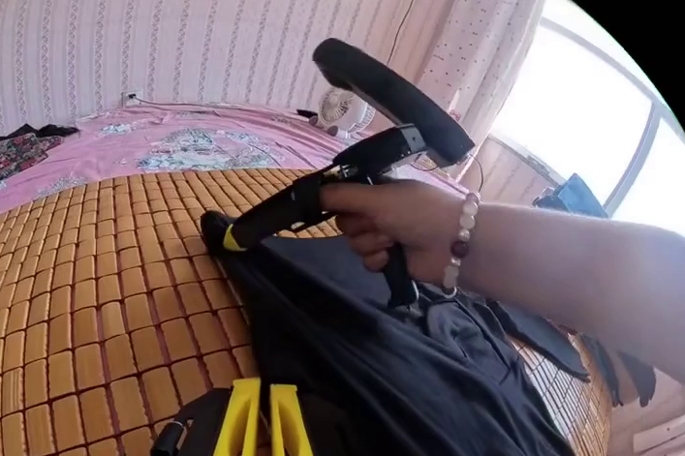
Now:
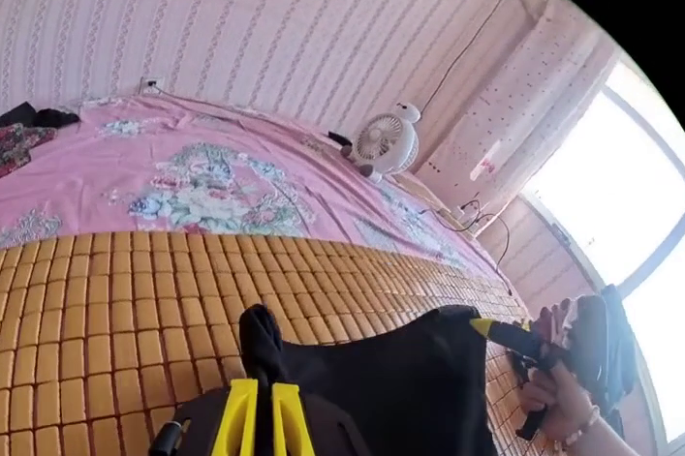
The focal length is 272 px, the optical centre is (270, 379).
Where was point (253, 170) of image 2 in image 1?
[230, 138]
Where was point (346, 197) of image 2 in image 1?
[313, 148]
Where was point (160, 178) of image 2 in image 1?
[156, 150]
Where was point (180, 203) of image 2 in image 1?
[175, 159]
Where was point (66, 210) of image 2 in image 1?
[88, 173]
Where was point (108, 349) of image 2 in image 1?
[132, 222]
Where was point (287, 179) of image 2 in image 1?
[260, 141]
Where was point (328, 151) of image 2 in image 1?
[298, 123]
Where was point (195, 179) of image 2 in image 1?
[184, 147]
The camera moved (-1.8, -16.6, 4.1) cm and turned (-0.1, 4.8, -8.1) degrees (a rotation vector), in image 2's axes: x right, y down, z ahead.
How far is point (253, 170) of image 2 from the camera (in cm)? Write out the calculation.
Same point in image 1: (230, 138)
Lens distortion: too large to triangulate
Estimated depth: about 42.1 cm
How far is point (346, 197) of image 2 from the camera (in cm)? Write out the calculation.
Same point in image 1: (313, 148)
Lens distortion: too large to triangulate
Estimated depth: about 48.5 cm
